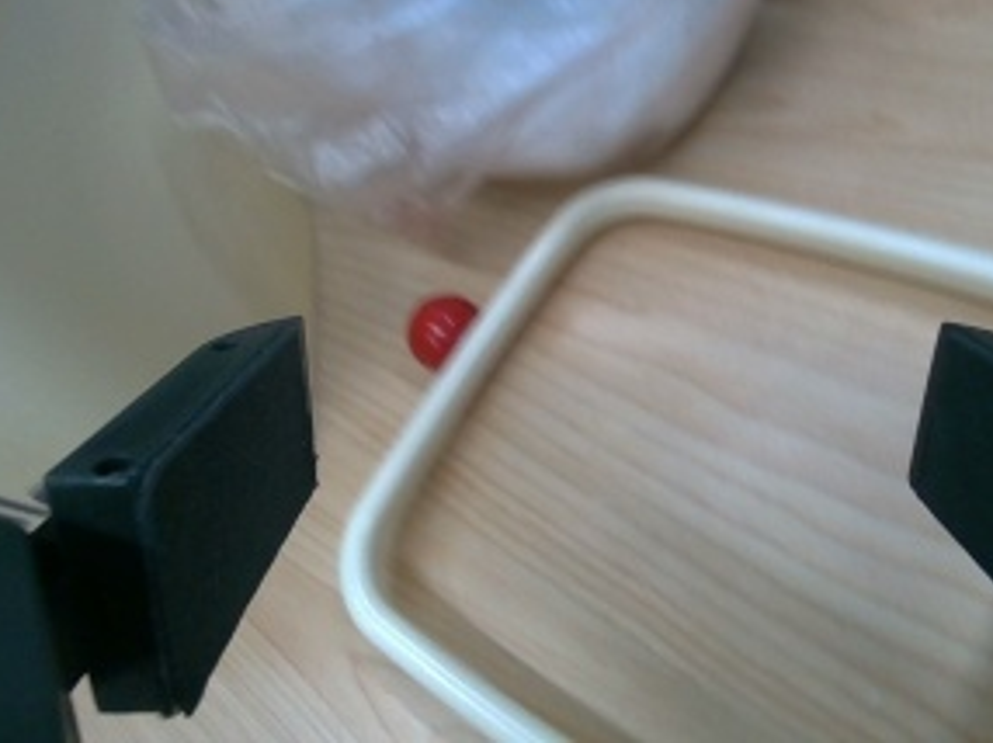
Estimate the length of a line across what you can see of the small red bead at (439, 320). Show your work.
Actual span ≈ 2.3 cm
Edges: (415, 356), (456, 296)
Span in pixels = √((456 − 415)² + (356 − 296)²) = 73 px
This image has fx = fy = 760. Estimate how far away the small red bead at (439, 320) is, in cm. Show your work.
Depth = focal length × actual span / span in pixels = 760 × 2.3 / 73 = 23.9 cm
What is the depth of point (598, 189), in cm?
26.1
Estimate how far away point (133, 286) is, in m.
0.204
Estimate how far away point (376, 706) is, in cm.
19.6
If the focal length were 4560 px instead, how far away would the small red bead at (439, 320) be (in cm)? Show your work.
Depth = focal length × actual span / span in pixels = 4560 × 2.3 / 73 = 143.7 cm
